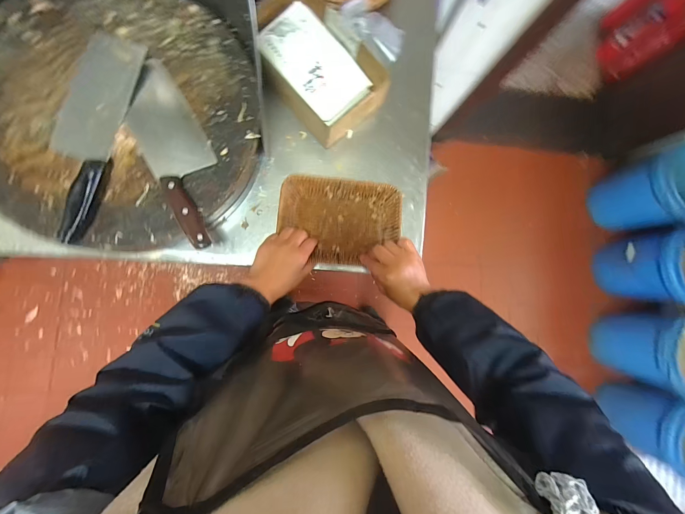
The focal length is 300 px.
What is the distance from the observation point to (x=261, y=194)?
53.4cm

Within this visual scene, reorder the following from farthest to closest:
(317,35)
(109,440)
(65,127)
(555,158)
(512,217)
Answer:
1. (512,217)
2. (555,158)
3. (317,35)
4. (65,127)
5. (109,440)

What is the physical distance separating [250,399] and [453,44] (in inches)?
43.28

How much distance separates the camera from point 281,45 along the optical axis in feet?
1.596

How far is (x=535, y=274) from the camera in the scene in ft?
5.142

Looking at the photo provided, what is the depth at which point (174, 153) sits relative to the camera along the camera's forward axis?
450 millimetres

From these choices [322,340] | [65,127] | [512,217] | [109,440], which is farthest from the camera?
[512,217]

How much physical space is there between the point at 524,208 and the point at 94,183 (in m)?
1.789

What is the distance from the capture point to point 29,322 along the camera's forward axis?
121.9 cm

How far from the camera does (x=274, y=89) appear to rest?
48.8cm

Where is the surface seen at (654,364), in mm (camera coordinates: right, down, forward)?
(1195, 410, 1139)

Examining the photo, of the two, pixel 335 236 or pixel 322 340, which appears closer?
pixel 322 340

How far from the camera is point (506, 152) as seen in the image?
1618 millimetres

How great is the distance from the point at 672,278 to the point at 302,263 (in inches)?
58.67

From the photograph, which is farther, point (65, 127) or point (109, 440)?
point (65, 127)

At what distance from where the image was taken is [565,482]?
0.179 meters

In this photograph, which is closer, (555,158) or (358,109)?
(358,109)

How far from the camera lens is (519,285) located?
162.3cm

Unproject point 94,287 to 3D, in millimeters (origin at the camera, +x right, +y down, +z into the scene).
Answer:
(-1026, 125, 1233)

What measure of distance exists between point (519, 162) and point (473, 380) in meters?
1.616

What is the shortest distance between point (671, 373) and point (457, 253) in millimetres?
991

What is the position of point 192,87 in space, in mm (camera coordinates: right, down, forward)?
(-237, -268, 471)

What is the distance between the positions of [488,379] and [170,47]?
65.7 centimetres
